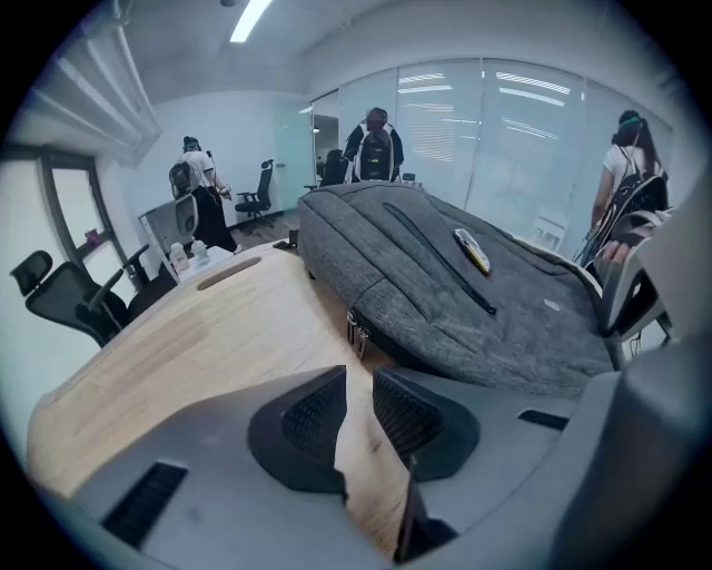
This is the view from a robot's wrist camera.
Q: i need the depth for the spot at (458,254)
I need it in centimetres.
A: ~16.9 cm
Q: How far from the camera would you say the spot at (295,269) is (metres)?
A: ~0.248 m
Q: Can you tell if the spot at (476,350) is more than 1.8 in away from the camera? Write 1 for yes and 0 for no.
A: 1
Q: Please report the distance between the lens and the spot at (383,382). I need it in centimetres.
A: ~8.8 cm
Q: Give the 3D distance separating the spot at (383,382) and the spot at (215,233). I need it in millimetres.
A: ~2494 mm
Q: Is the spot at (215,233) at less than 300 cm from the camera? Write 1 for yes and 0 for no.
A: 1
